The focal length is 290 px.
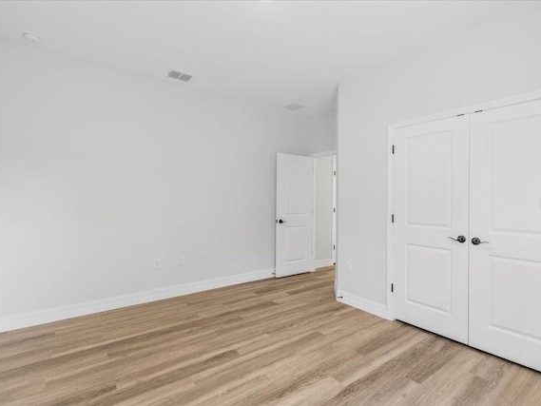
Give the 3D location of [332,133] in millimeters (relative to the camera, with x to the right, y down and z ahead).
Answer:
(1070, -1192, 4909)

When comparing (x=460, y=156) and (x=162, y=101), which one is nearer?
(x=460, y=156)

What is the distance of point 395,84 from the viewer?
3.12m

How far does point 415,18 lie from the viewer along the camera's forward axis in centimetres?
244

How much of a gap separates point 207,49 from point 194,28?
1.22 feet

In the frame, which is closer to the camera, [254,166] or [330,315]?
[330,315]

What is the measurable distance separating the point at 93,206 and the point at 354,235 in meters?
3.12

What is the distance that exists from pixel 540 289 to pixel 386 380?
4.50ft

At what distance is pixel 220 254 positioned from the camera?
4422mm

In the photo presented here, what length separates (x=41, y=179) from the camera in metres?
3.18

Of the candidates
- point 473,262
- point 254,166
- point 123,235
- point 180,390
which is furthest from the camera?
point 254,166

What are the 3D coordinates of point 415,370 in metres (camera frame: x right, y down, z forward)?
(1.11, 1.28, 2.16)

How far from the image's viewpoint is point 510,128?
2.27m

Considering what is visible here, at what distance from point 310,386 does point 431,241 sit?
69.9 inches

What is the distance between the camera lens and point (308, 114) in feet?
17.2

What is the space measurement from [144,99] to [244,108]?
4.90 feet

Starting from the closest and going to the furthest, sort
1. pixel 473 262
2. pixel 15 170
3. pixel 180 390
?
1. pixel 180 390
2. pixel 473 262
3. pixel 15 170

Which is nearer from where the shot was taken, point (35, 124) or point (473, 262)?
point (473, 262)

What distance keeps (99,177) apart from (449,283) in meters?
3.95

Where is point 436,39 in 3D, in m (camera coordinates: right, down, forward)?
(1.61, -1.58, 2.71)

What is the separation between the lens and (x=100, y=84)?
349 centimetres

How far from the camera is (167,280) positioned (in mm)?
3954

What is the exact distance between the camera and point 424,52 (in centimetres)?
285
